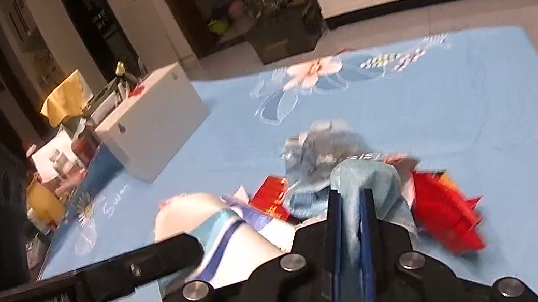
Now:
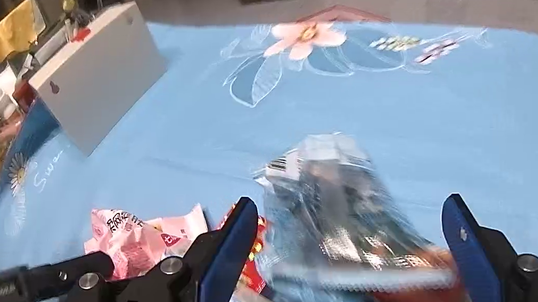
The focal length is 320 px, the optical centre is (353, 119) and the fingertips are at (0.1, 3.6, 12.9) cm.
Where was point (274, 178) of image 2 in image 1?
[291, 147]
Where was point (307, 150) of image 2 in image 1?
[311, 129]
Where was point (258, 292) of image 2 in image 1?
[285, 220]
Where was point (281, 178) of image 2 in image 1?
[295, 145]
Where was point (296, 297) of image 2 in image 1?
[309, 214]
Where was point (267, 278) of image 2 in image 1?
[290, 211]
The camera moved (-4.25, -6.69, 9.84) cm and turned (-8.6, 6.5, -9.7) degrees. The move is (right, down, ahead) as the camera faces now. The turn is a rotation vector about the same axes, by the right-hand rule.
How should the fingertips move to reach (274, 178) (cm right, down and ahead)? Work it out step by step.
In image 1: (291, 147)
Lens distortion: small
With the camera's turn undone = (291, 147) rotated by (8.6, -6.5, 9.7) degrees = (253, 85)
Shift in y = 85 - 178 = -93 px
Pixels from centre = 85 - 119 = -34 px
Depth = (focal length × move down - pixels from centre × move ahead) / shift = (320 × (-6.69) - (-34) × 9.84) / (-93) = (-2140.8 - (-334.56)) / (-93) = -1806.24 / (-93) = 19.4 cm
Right of the camera ≈ -5.0 cm
Down from the camera ≈ 3.7 cm
Offset = (right, down, depth) - fingertips = (-5.0, 3.7, 19.4) - (0.1, 3.6, 12.9) = (-5.1, 0.1, 6.5) cm
Between the fingers? no
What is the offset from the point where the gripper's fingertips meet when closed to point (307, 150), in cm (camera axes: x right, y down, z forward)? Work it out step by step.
In image 1: (311, 129)
Lens distortion: small
With the camera's turn undone = (311, 129) rotated by (8.6, -6.5, 9.7) degrees = (276, 70)
Shift in y = 70 - 150 = -80 px
Pixels from centre = 70 - 119 = -49 px
Depth = (focal length × move down - pixels from centre × move ahead) / shift = (320 × (-6.69) - (-49) × 9.84) / (-80) = (-2140.8 - (-482.16)) / (-80) = -1658.64 / (-80) = 20.7 cm
Right of the camera = (x - centre x) × depth / focal length = (307 - 353) × 20.7 / 320 = -3.0 cm
Down from the camera = (y - centre y) × depth / focal length = (150 - 119) × 20.7 / 320 = 2.0 cm
Offset = (right, down, depth) - fingertips = (-3.0, 2.0, 20.7) - (0.1, 3.6, 12.9) = (-3.1, -1.6, 7.8) cm
Between the fingers? no
